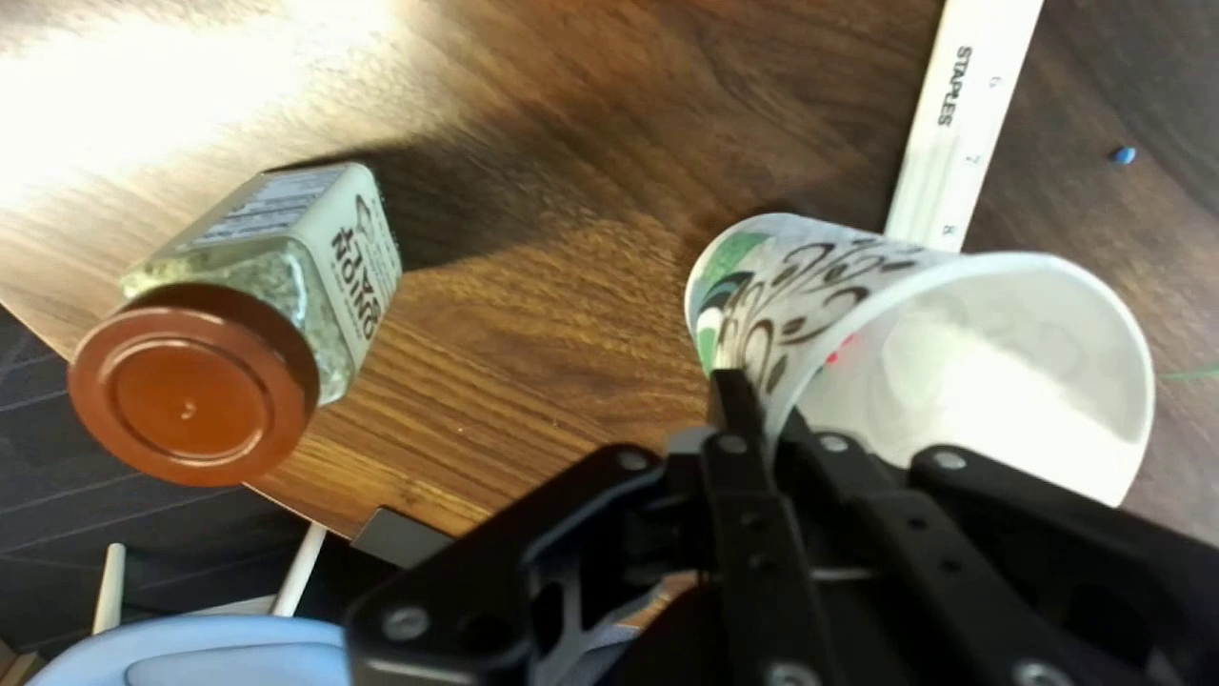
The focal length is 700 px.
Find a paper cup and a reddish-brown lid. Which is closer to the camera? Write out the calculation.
Paper cup: pixel (925, 346), depth ~ 20.0 cm
Reddish-brown lid: pixel (192, 374), depth ~ 13.8 cm
Comparison: 13.8 < 20.0
Answer: reddish-brown lid
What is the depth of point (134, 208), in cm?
22.5
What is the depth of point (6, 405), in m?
1.461
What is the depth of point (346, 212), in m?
0.192
